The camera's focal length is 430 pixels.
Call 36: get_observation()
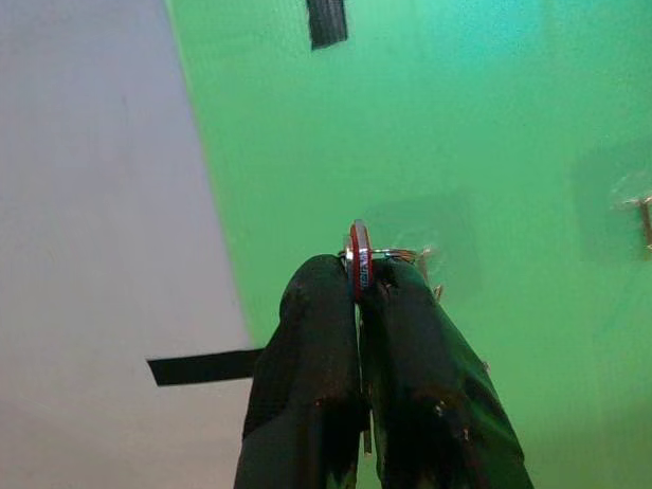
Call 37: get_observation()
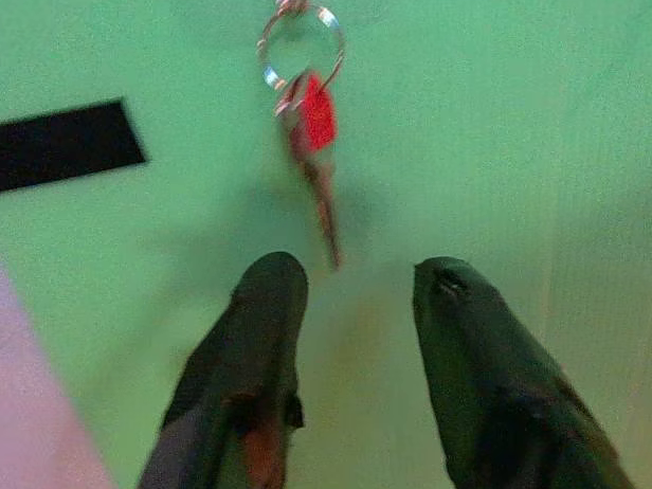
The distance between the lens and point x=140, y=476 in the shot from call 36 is 26.9 cm.
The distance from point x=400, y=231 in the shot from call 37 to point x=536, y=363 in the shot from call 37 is 7.2 cm.
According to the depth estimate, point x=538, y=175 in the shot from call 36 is 19.7 cm from the camera.
